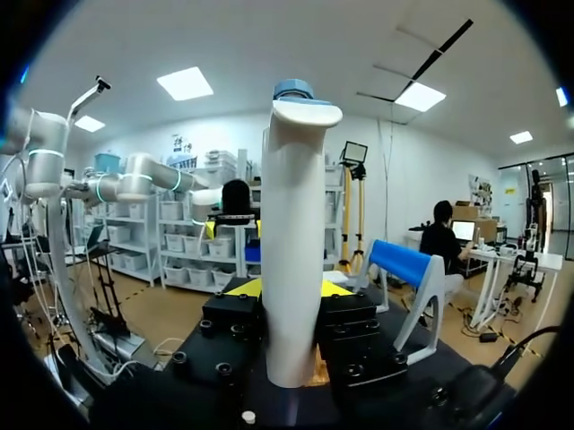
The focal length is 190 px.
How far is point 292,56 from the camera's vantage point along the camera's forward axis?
57.38 inches

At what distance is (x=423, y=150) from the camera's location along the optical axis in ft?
8.79

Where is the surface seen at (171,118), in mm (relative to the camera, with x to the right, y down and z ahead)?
(-2045, -1559, 2511)

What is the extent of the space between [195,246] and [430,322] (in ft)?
9.03

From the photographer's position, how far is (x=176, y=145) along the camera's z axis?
8.435 feet

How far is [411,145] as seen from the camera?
2.67 meters

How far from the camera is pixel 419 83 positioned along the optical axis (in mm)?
1497

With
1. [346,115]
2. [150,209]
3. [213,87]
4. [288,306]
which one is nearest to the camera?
[288,306]

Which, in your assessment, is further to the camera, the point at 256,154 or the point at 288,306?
the point at 256,154

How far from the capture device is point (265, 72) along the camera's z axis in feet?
5.61

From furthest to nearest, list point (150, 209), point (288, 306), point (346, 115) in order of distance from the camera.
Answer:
point (346, 115)
point (150, 209)
point (288, 306)

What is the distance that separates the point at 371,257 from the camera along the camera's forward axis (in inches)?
20.80

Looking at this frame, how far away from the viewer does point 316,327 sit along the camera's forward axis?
0.07m

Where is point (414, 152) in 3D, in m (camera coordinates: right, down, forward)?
(2.154, -0.984, 2.674)

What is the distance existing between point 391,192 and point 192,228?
10.067 feet

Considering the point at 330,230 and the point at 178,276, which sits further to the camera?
the point at 330,230

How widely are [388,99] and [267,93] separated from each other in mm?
1673

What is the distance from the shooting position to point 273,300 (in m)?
0.07

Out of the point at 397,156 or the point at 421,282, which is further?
the point at 397,156

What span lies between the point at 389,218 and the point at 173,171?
282.7 cm

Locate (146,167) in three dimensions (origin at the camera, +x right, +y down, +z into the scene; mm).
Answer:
(-516, -148, 523)

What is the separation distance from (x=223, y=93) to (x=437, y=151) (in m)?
3.76

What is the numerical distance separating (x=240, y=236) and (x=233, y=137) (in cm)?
150.6
